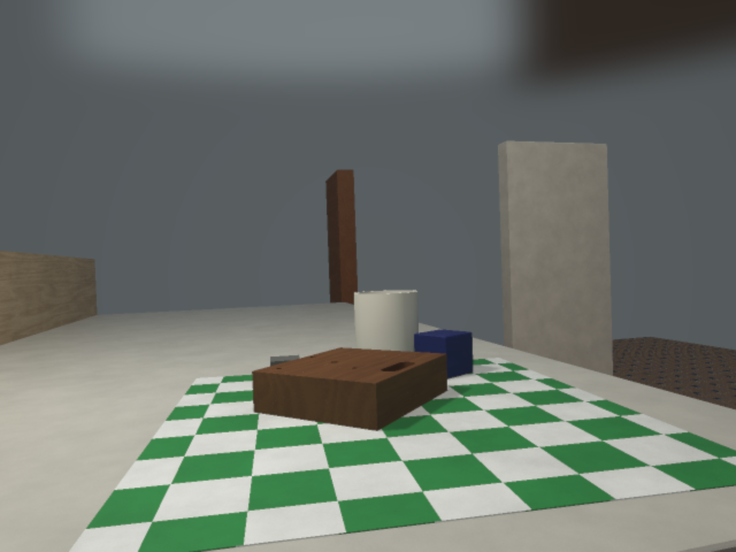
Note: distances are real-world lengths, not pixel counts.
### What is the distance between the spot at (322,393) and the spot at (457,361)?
approx. 224 mm

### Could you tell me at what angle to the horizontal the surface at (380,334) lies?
approx. 90°

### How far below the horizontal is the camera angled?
approx. 1°

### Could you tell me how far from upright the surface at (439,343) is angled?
approx. 1°

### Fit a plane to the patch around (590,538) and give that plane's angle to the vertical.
approx. 90°

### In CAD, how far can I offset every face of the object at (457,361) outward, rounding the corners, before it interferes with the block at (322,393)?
approx. 50 mm

